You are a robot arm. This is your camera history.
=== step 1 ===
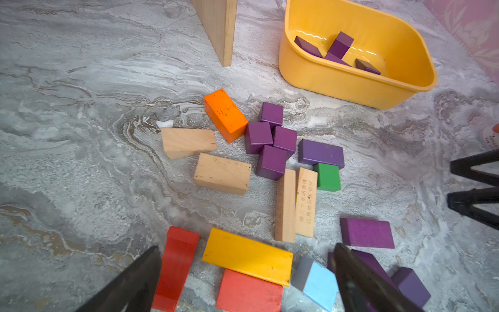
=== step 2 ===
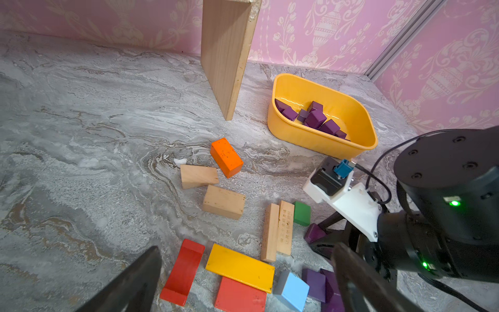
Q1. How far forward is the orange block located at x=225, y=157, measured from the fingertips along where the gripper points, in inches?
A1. 7.9 inches

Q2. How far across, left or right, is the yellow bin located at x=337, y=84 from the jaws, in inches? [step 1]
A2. right: 5.4 inches

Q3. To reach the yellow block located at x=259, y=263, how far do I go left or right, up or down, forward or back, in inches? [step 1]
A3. right: 0.5 inches, down: 3.4 inches, forward: 1.9 inches

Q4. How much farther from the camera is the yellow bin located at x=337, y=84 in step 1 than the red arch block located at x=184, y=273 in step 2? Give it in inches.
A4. 2.1 inches

